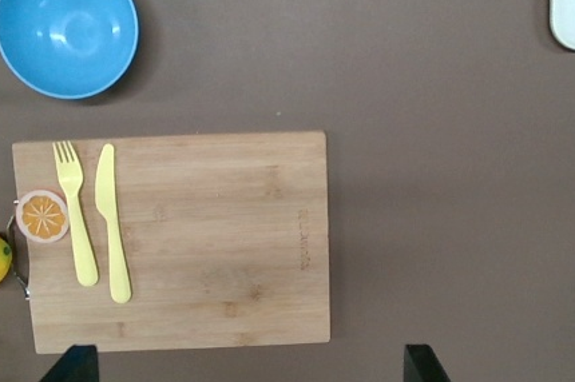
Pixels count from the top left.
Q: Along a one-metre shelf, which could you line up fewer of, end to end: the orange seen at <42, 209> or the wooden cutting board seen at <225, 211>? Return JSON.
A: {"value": "the wooden cutting board"}
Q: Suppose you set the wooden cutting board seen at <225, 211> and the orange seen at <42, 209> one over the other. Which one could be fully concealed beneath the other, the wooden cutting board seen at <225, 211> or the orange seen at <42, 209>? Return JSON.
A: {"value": "the orange"}
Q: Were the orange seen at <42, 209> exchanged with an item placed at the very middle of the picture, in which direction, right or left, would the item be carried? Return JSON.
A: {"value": "left"}
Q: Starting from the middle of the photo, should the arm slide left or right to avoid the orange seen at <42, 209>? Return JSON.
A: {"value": "right"}
